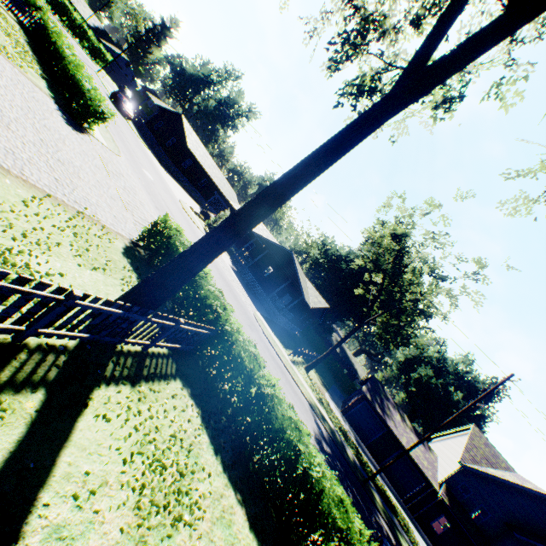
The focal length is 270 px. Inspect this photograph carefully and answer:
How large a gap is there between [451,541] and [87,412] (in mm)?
36420

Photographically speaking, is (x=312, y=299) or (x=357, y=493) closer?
(x=357, y=493)

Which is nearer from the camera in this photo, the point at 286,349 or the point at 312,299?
the point at 286,349

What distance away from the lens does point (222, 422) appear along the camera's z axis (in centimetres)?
822

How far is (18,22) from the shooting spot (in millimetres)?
19406

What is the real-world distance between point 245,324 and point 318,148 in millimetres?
14550

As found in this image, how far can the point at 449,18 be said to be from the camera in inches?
242

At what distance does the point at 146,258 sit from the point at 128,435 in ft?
25.6

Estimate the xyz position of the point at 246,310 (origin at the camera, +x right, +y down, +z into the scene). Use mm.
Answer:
(-2195, 3031, 22297)

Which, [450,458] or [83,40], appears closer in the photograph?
[450,458]

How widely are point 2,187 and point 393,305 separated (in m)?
59.0

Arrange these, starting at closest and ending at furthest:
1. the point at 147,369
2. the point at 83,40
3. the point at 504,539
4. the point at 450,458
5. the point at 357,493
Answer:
the point at 147,369 < the point at 357,493 < the point at 504,539 < the point at 450,458 < the point at 83,40

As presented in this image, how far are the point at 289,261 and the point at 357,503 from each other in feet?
76.0

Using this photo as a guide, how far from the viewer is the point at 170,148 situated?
41312mm

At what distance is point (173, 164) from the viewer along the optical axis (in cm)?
4166

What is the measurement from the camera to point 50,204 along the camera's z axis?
313 inches

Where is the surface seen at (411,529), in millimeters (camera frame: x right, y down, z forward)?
(11077, 20483, 21812)

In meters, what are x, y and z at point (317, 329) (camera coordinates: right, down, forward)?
(9.45, 11.98, 57.62)

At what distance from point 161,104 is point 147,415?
55.2m

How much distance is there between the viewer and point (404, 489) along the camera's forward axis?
27469 mm

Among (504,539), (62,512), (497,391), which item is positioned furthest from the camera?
(497,391)

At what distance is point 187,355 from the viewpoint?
9070 mm

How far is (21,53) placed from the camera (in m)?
15.2
